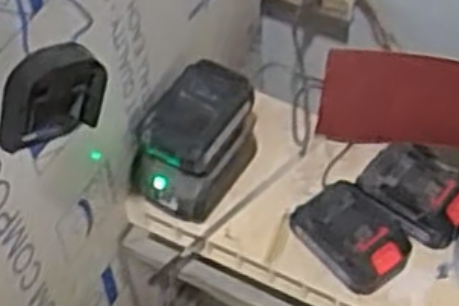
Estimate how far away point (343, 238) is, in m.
0.938
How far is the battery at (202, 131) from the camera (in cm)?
99.0
